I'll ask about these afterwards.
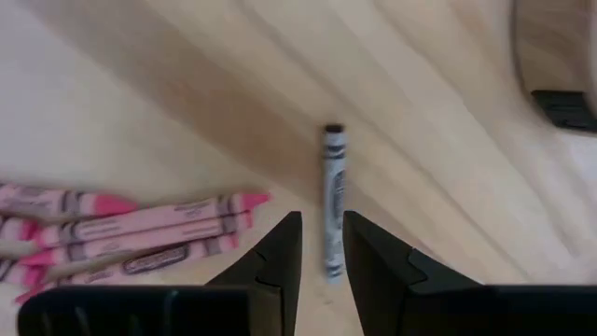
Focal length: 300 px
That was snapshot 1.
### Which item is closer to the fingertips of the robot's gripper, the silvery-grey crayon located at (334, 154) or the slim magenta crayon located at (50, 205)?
the silvery-grey crayon

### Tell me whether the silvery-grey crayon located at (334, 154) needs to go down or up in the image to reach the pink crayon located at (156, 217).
down

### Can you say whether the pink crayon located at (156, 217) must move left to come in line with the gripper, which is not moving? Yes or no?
no

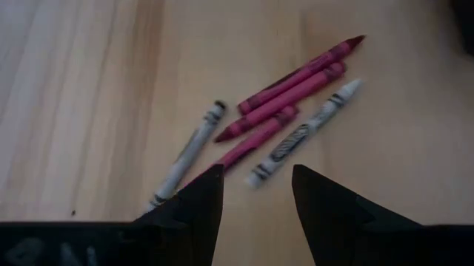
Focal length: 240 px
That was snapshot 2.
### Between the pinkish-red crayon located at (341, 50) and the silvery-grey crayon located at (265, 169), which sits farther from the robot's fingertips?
the pinkish-red crayon

